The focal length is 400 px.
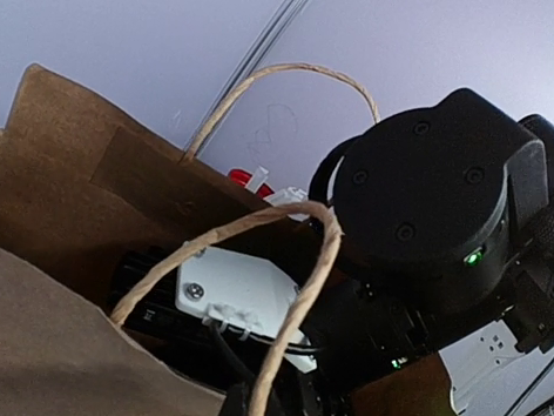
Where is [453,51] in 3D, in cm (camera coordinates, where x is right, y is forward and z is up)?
(35.4, 69.1, 30.4)

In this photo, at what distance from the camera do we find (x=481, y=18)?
65.3 cm

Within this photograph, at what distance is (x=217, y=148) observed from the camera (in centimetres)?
98.9

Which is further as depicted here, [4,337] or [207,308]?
[207,308]

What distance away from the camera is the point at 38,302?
10.3 cm

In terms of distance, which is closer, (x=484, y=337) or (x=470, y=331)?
(x=470, y=331)

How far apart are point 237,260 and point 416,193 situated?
95 millimetres

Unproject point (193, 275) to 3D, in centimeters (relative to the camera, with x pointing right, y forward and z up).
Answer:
(-3.4, 16.0, -2.8)

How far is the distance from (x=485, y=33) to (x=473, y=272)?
738 millimetres

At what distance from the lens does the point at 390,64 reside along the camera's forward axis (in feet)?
2.491

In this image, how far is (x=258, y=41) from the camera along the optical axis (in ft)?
2.901

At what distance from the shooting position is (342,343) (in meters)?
0.177

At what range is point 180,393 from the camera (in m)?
0.114

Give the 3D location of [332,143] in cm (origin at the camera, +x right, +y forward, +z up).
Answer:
(11.9, 83.2, 13.5)

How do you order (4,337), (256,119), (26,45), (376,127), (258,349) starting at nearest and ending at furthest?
(4,337) → (376,127) → (258,349) → (26,45) → (256,119)

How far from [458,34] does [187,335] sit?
77.0 cm

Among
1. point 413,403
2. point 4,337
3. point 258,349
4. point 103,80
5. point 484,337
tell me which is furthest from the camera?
point 103,80

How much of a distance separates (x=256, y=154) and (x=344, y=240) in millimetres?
819

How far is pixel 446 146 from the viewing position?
118 millimetres

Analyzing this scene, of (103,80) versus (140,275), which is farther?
(103,80)

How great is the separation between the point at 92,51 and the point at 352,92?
52.5cm

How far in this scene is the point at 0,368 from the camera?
94mm

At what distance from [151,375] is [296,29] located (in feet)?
2.919
